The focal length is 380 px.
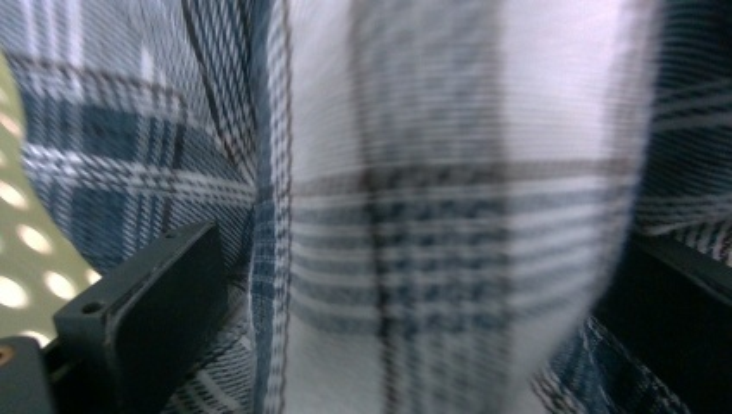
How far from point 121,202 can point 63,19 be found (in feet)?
0.119

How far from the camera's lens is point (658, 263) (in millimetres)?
68

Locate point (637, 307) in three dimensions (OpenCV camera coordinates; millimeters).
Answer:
(53, 20, 72)

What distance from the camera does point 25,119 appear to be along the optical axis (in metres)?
0.074

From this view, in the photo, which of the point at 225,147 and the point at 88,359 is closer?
the point at 88,359

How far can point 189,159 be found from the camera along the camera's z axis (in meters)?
0.086

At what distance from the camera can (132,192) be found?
0.269 ft

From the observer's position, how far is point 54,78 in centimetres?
7.2

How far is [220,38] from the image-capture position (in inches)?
2.76

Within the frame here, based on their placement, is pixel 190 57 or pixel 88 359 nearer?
pixel 88 359

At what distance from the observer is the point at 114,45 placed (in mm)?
73

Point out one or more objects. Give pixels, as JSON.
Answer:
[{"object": "perforated basket wall", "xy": [21, 250]}]

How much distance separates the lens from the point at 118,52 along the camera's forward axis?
0.073m

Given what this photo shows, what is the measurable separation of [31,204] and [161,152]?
0.067 meters

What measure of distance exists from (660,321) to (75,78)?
0.395 ft

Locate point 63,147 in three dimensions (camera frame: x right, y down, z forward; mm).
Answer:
(-62, -12, 75)

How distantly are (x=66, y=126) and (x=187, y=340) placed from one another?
0.162 ft
